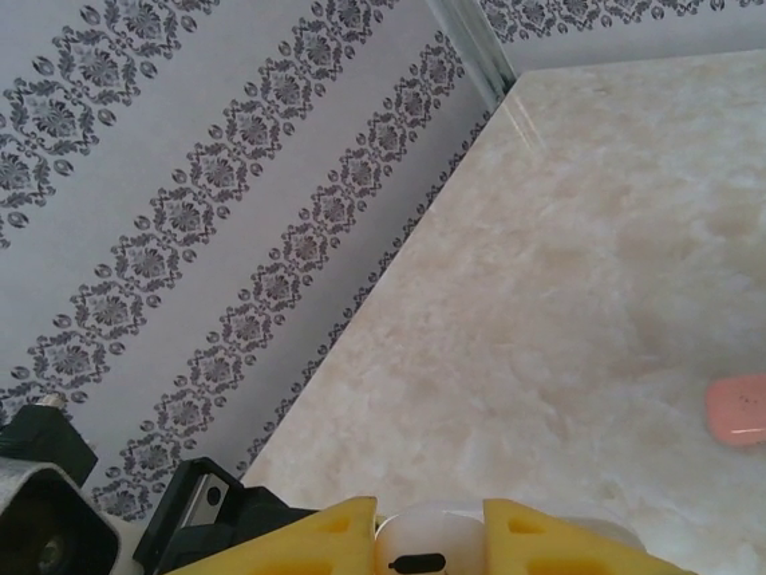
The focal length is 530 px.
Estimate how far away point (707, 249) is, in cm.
42.3
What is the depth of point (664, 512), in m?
0.34
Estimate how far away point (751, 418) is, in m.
0.33
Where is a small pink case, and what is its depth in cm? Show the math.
Pixel: (763, 408)
Endpoints: (758, 375), (765, 441)
Size in pixels = √((765 - 758)² + (441 - 375)²) = 66 px
Physical size ≈ 4.2 cm
Distance from the camera = focal length · physical size / size in pixels = 530 · 4.2 / 66 = 33.7 cm
